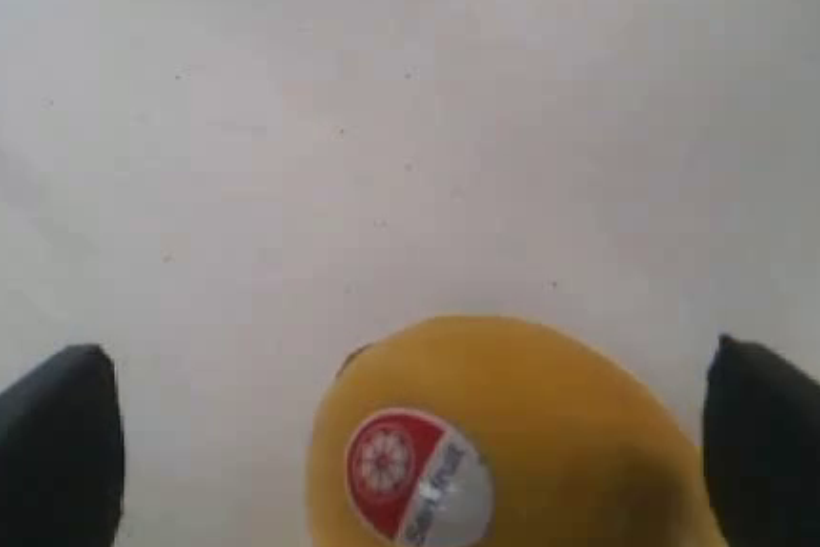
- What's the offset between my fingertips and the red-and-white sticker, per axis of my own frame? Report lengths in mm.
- right: 1 mm / down: 11 mm / back: 0 mm
